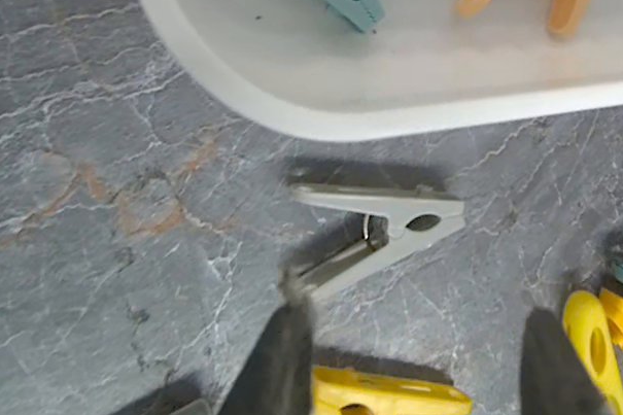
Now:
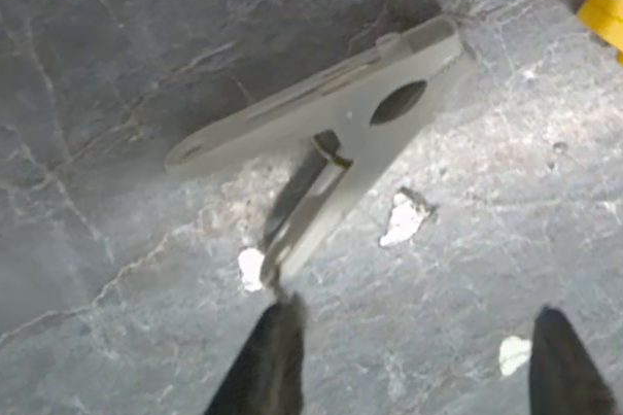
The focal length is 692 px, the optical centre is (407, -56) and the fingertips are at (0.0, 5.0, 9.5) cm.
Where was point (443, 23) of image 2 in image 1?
[201, 405]
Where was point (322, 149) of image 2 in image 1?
out of view
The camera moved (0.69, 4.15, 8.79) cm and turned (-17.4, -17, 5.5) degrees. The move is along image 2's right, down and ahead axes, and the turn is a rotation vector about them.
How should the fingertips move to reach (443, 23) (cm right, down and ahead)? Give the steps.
Match in image 1: (201, 405)
Lens distortion: small, but non-square pixels can throw off triangulation
Estimated depth ~ 12.6 cm
Right of the camera = (x - centre x) * depth / focal length = (443 - 407) * 12.6 / 692 = 0.7 cm
Down from the camera = (y - centre y) * depth / focal length = (23 - (-56)) * 12.6 / 692 = 1.4 cm
Offset = (right, down, depth) - fingertips = (0.7, 1.4, 12.6) - (0.0, 5.0, 9.5) = (0.7, -3.6, 3.1) cm
Would closing now pinch that exact spot? no
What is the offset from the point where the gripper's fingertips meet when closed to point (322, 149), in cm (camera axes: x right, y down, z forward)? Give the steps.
Match in image 1: out of view, so can't triangulate
Estimated depth ~ 12.8 cm
Right of the camera ~ -1.6 cm
Down from the camera ~ 3.6 cm
Offset = (right, down, depth) - fingertips = (-1.6, 3.6, 12.8) - (0.0, 5.0, 9.5) = (-1.6, -1.4, 3.3) cm
Would closing now pinch that exact spot? no
